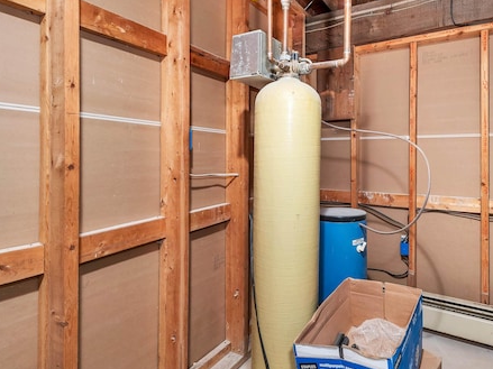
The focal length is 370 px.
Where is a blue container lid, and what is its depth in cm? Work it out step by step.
Location: (341, 214)
Edge pixels: (320, 213), (366, 215)
Span in the image = √((366 - 320)² + (215 - 213)²) = 46 px
True span ≈ 23.1 cm
Distance from the camera = focal length · true span / span in the image = 370 · 23.1 / 46 = 185.8 cm
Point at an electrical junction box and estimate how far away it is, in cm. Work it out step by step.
Location: (253, 58)
Edge pixels: (252, 85), (254, 30)
Span in the image = √((254 - 252)² + (85 - 30)²) = 55 px
True span ≈ 23.3 cm
Distance from the camera = focal length · true span / span in the image = 370 · 23.3 / 55 = 156.7 cm
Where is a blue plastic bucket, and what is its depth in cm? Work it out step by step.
Location: (341, 247)
Edge pixels: (321, 302), (346, 206)
Span in the image = √((346 - 321)² + (302 - 206)²) = 99 px
True span ≈ 47.8 cm
Distance from the camera = focal length · true span / span in the image = 370 · 47.8 / 99 = 178.6 cm
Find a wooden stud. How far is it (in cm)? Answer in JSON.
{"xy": [238, 184], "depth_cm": 187.7}
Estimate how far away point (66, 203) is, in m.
1.168
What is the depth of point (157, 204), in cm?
151.6
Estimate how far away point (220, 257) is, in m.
1.848
